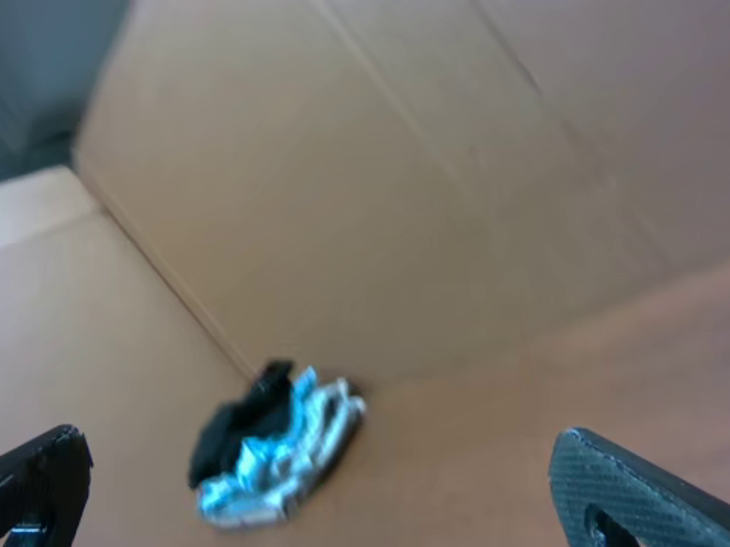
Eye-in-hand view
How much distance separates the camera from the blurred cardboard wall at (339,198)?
739 mm.
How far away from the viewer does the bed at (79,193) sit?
No bed in view.
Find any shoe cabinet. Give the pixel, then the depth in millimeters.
Not in frame.
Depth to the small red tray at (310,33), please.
Not in the image.
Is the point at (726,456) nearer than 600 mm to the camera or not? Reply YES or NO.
YES.
